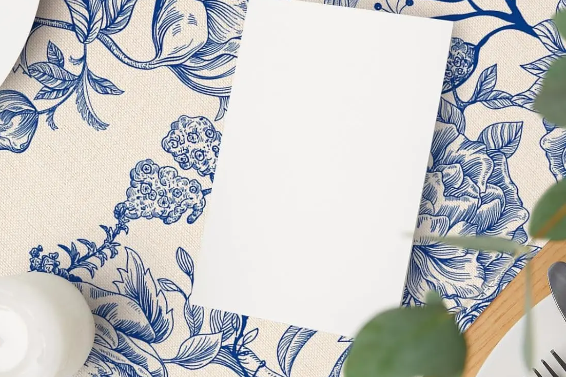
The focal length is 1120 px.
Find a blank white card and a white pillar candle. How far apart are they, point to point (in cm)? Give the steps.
Blank white card: pixel (321, 164), depth ~ 55.3 cm
White pillar candle: pixel (7, 341), depth ~ 53.6 cm
Offset in the image plane ~ 17.4 cm
Depth offset = 55.3 - 53.6 = 1.7 cm
Distance = sqrt(offset in the image plane**2 + depth offset**2) = sqrt(17.4**2 + 1.7**2) = 17.5 cm
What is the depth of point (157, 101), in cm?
56.5
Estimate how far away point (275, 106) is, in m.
0.56
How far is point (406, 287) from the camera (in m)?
0.56
